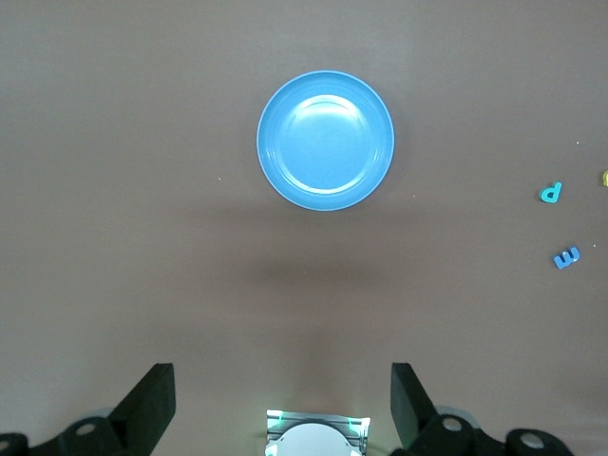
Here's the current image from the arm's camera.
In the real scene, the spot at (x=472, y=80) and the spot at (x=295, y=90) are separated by 0.251 metres, point to point.
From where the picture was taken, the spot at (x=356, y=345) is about 0.641 metres away.
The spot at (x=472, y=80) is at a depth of 0.518 metres.
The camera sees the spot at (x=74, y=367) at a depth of 0.681 metres.
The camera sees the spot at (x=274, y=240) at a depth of 0.596 metres.
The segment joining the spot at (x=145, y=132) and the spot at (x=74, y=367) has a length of 0.463 metres.
